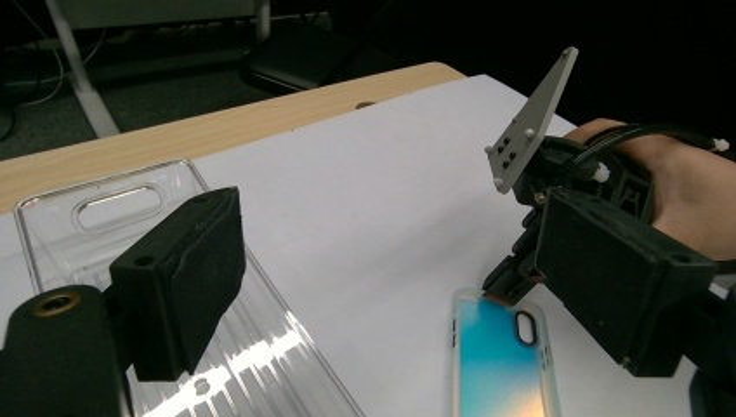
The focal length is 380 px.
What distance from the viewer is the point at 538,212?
282mm

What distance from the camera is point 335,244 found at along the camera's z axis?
0.332 meters

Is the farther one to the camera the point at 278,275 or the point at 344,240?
the point at 344,240

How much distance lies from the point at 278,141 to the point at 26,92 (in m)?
1.519

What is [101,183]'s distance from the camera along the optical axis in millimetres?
242

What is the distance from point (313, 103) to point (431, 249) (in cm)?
28.7

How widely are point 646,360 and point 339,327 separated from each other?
0.737 feet

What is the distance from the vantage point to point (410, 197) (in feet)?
1.287

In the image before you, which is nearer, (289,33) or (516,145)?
(516,145)

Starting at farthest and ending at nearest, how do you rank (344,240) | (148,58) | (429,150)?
1. (148,58)
2. (429,150)
3. (344,240)

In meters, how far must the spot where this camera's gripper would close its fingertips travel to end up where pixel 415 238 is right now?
0.246

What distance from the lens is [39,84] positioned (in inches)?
55.10

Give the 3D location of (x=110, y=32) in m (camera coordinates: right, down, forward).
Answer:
(-1.164, -0.801, 1.695)

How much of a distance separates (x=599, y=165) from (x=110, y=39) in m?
2.140

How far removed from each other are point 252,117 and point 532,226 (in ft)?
1.165

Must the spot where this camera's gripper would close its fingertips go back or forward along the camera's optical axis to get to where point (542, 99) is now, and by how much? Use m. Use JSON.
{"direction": "forward", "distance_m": 0.106}

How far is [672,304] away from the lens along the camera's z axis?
0.069 metres

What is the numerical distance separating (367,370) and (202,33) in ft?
7.049

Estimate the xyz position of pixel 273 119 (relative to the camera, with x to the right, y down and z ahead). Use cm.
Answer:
(-11.9, -11.4, 48.0)

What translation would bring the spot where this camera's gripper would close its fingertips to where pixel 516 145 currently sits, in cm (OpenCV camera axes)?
(8.2, -4.1, 11.9)

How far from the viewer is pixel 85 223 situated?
11.60 inches

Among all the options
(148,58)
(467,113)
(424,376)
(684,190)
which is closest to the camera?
(684,190)

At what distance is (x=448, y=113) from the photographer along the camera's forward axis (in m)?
0.528

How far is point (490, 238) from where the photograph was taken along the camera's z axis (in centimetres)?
37.0

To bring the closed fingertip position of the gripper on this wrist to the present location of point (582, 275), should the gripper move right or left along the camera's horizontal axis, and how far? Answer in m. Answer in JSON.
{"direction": "right", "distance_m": 0.040}

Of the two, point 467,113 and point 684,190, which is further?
point 467,113

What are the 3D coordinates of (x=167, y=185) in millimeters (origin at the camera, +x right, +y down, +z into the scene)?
(-142, -17, 267)
